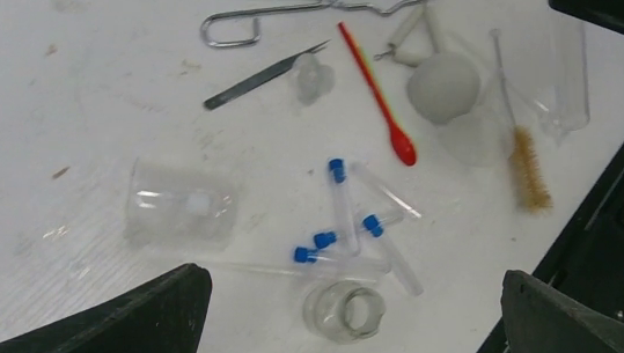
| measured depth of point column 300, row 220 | 41.9 centimeters |
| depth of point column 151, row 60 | 41.8 centimeters |
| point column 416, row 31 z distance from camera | 49.6 centimeters |
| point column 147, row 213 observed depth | 38.7 centimeters |
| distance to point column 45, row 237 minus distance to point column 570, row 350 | 27.7 centimeters |
